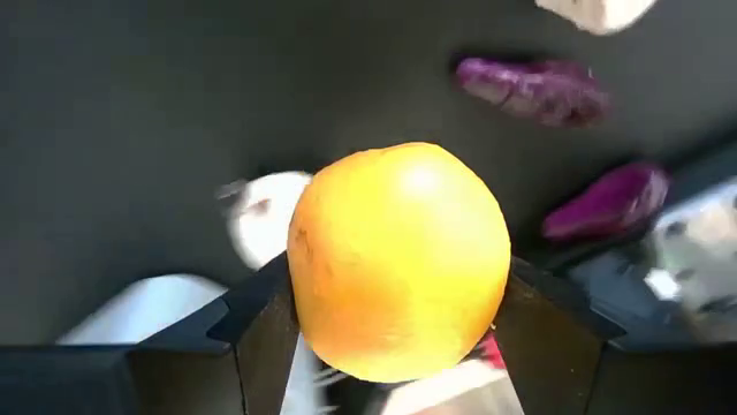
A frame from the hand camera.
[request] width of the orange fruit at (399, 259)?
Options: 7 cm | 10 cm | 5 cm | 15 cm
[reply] 5 cm
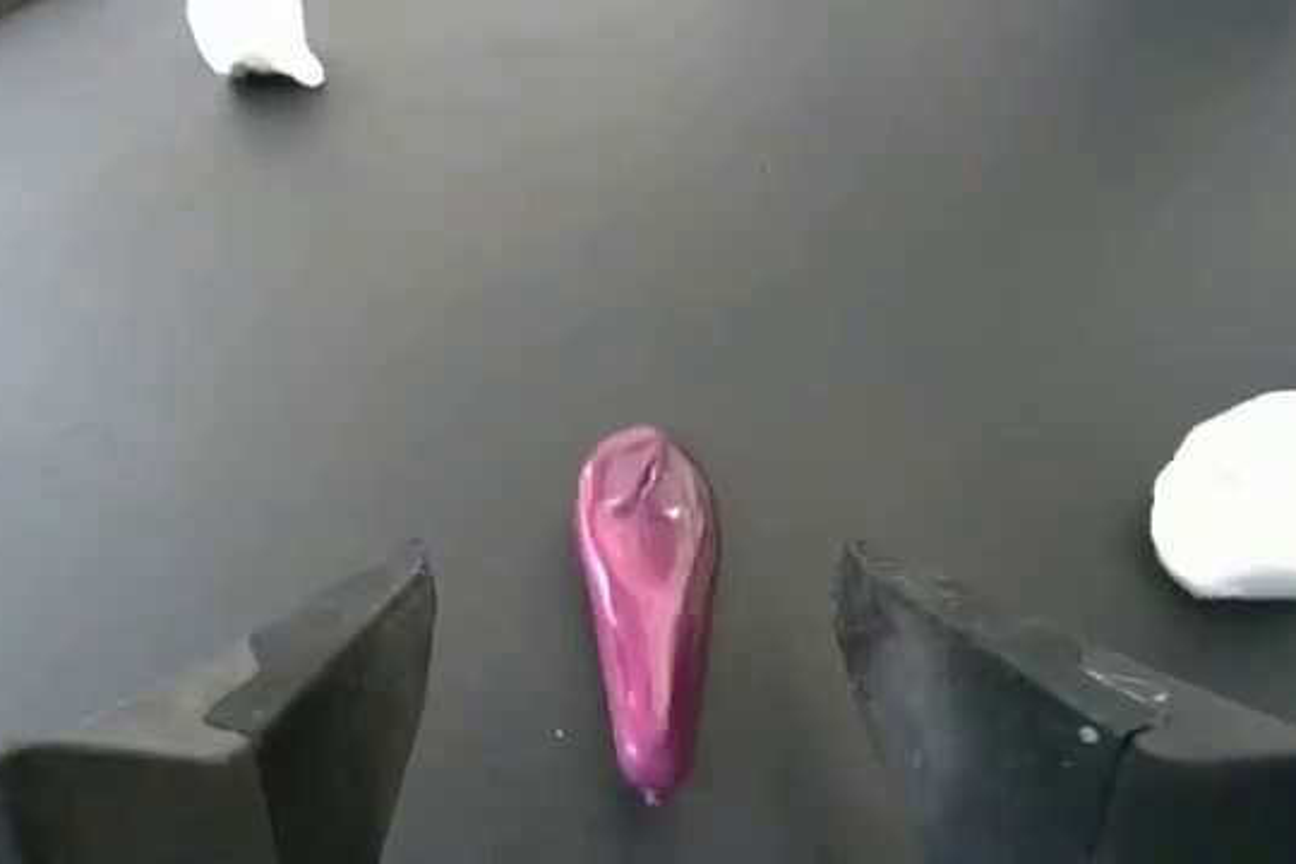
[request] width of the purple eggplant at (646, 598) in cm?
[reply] 2 cm
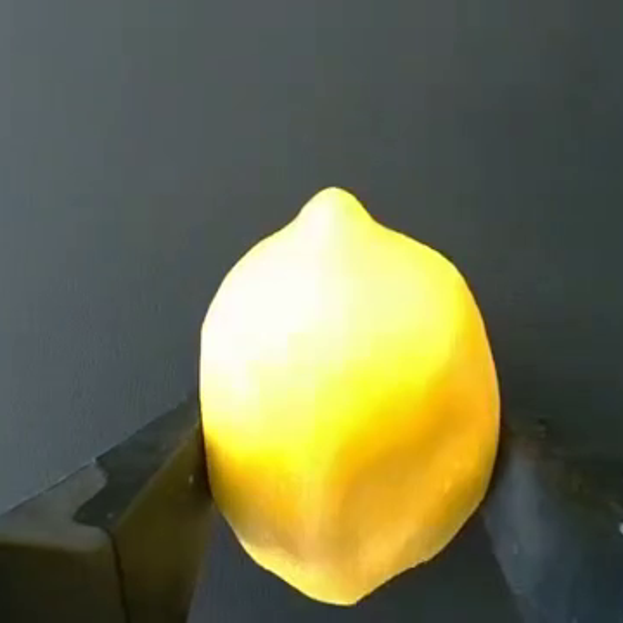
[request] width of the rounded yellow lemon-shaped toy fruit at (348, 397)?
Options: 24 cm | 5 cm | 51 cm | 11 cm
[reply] 5 cm
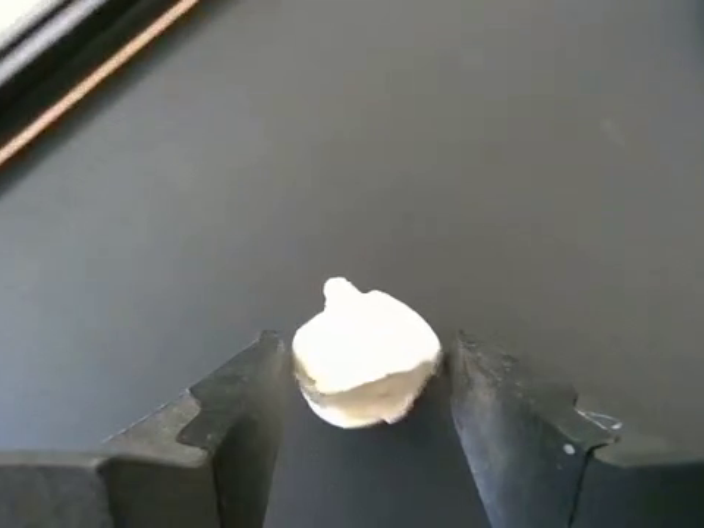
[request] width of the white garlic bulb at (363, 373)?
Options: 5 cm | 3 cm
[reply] 3 cm
